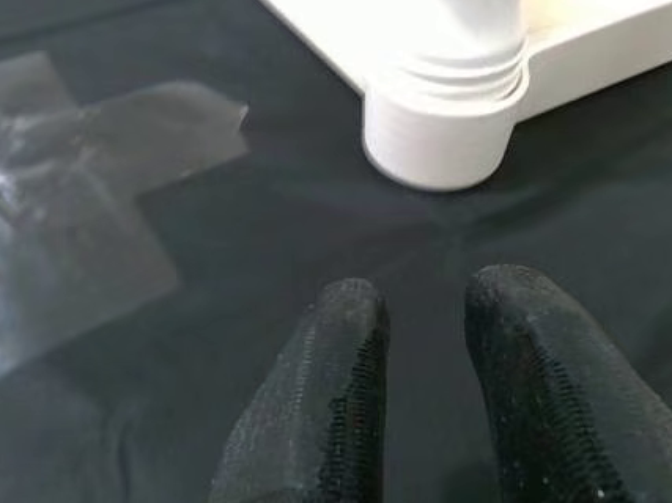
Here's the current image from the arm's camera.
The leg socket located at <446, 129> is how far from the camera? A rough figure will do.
Around 19 centimeters.
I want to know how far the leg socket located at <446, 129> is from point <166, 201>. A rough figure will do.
It's about 9 centimeters.
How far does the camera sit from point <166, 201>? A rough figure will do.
It's 21 centimeters away.
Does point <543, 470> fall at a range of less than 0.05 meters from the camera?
No
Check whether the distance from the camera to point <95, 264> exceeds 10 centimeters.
Yes
